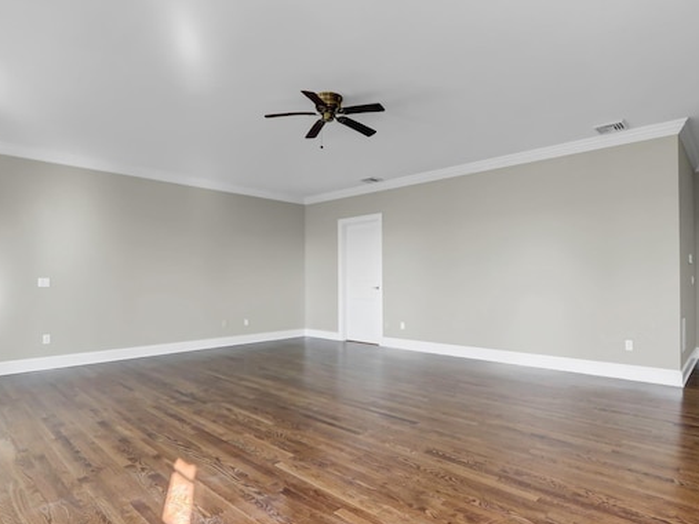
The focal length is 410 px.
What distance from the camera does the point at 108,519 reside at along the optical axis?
6.49ft

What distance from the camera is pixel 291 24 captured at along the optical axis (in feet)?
8.45

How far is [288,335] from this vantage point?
764 centimetres

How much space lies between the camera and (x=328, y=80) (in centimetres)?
324

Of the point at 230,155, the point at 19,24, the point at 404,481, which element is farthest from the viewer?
the point at 230,155

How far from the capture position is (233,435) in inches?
118

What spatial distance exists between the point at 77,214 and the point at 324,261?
3.74 m

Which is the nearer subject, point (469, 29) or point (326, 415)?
point (469, 29)

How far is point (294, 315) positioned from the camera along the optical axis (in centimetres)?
775

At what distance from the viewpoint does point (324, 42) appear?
2.74 meters

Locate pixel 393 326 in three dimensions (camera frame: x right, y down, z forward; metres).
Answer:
(0.72, 1.03, 6.50)

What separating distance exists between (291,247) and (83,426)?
4910mm

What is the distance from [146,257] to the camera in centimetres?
605

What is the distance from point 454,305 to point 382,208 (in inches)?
80.1

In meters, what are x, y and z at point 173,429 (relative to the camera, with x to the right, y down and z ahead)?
(-1.30, 1.25, 3.13)

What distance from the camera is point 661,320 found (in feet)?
13.1

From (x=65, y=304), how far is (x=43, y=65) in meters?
3.23

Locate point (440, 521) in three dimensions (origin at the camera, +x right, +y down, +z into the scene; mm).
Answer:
(420, 1192, 1833)

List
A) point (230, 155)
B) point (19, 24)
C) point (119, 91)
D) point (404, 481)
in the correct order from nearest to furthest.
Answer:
point (404, 481)
point (19, 24)
point (119, 91)
point (230, 155)

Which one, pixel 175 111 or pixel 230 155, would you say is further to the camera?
pixel 230 155

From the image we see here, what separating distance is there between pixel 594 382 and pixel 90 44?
5194mm

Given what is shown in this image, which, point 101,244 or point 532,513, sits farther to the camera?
point 101,244

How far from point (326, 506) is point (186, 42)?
115 inches
